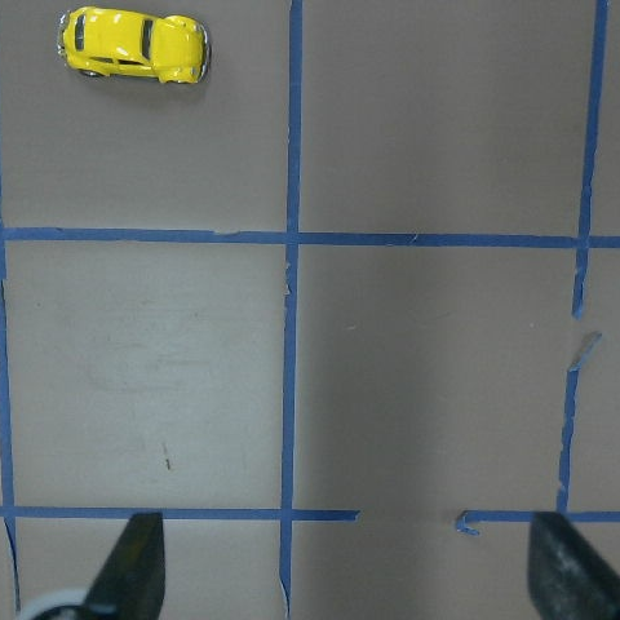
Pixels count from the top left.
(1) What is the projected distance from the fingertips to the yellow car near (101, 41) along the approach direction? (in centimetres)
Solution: 31.0 centimetres from the fingertips.
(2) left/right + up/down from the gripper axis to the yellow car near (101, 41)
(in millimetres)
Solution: Move the gripper 158 millimetres left and 228 millimetres up.
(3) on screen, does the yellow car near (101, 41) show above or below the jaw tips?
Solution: The yellow car near (101, 41) appears above the jaw tips in the photo.
